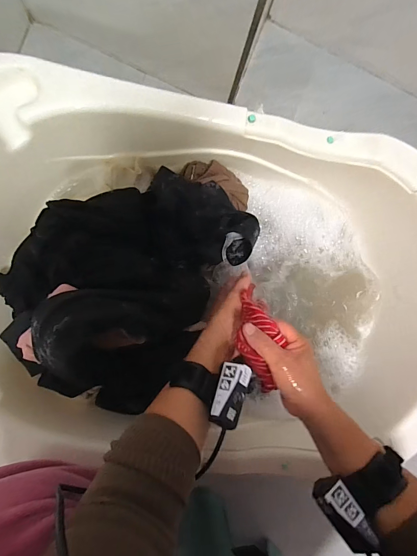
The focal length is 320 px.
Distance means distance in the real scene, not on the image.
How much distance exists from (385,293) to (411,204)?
16.7 cm

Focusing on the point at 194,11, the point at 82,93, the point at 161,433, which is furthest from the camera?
the point at 194,11

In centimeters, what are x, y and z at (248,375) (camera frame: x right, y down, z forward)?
(4.6, 11.2, 36.2)

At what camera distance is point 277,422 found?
0.549 metres

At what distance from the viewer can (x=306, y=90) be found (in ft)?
2.228

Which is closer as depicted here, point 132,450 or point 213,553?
point 132,450

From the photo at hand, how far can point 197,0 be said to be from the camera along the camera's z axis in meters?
0.462

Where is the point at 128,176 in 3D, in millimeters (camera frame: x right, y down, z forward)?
(-133, -168, 551)

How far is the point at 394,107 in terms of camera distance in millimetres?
723

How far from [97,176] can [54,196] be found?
0.079 metres

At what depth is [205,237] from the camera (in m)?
0.490

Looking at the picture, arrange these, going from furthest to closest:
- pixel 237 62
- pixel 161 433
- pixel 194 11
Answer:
pixel 237 62 → pixel 194 11 → pixel 161 433

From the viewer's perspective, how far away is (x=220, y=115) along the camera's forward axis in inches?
17.98

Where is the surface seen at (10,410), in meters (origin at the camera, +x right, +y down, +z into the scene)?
(-0.265, 0.179, 0.420)

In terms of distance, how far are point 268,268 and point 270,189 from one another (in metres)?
0.139

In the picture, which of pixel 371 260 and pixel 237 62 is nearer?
pixel 237 62

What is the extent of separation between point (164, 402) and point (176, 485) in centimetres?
8.7

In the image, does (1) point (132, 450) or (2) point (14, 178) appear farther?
(2) point (14, 178)

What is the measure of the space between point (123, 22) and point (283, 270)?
0.499 metres

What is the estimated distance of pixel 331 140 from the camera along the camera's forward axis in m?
0.488

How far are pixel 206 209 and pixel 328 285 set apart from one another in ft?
0.936

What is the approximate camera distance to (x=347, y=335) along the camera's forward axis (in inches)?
24.50

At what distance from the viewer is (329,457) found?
353 mm
